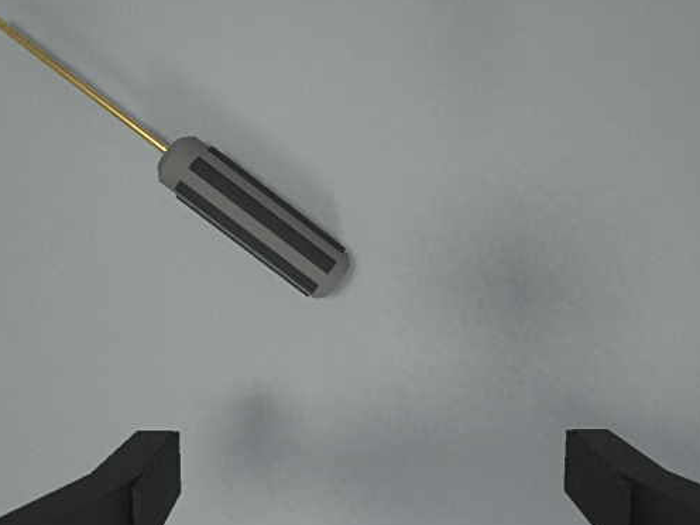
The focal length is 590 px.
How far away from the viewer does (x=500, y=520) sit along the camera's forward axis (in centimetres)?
23.1

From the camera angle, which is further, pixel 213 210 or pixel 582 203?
pixel 582 203

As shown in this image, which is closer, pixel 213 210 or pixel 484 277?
pixel 213 210

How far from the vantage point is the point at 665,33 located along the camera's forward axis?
20.8cm

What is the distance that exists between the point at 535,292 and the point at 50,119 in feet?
0.619

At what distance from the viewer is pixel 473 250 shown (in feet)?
0.714

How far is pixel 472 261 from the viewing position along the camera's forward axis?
21.8cm

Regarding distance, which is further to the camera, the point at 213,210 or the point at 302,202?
the point at 302,202

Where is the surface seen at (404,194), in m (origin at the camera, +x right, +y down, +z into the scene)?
(0.020, -0.025, 0.215)

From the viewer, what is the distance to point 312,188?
21.4cm

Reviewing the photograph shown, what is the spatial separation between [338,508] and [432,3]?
0.631ft

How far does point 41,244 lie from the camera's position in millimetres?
216

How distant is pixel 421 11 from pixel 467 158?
5.4 cm

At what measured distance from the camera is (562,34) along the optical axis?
0.683ft

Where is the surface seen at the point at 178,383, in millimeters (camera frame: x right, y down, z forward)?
(-65, 46, 223)

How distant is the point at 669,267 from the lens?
0.719 feet

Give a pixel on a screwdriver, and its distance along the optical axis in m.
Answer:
(227, 196), 0.194 m

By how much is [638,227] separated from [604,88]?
5.2cm
